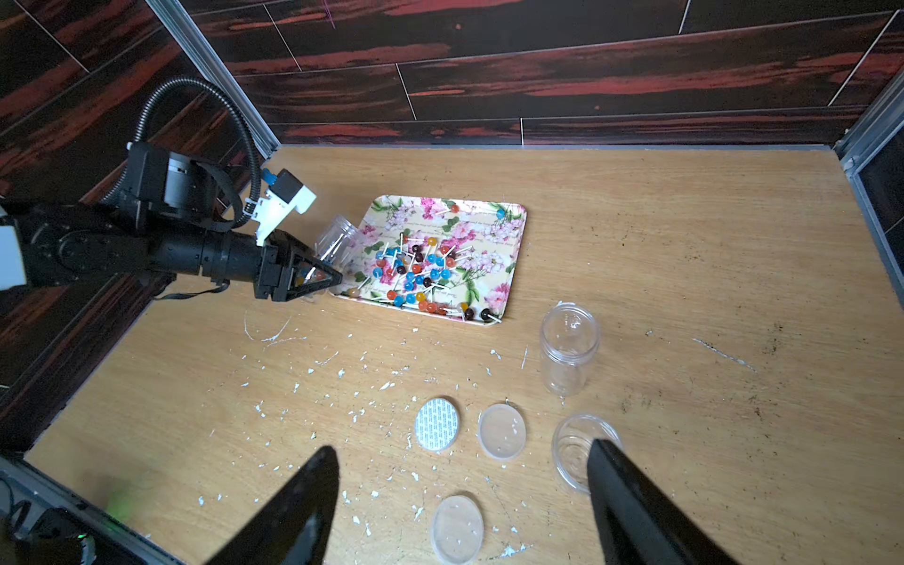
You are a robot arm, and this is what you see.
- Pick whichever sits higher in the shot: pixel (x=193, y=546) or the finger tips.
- The finger tips.
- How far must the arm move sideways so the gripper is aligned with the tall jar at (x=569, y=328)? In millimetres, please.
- Right by 103 millimetres.
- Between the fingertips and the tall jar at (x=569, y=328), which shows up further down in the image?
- The fingertips.
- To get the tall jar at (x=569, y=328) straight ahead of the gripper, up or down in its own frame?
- Down.
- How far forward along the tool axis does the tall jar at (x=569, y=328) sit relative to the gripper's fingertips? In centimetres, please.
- Around 18.5 centimetres.
